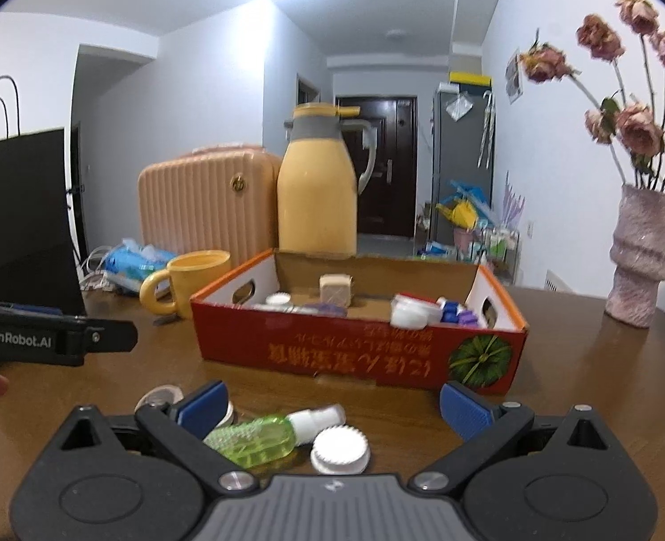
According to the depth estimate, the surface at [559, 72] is 31.0 cm from the camera.
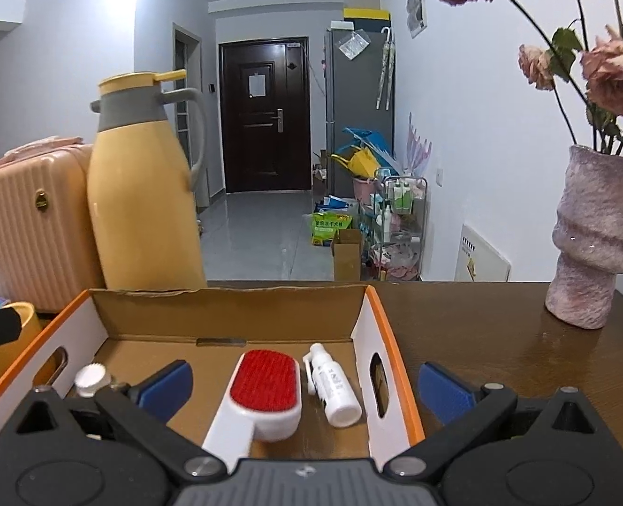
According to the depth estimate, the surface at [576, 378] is 28.6 cm from the camera.
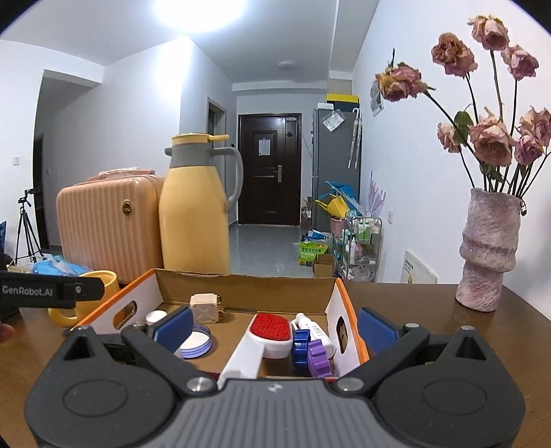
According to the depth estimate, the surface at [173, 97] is 230.1 cm from the camera.
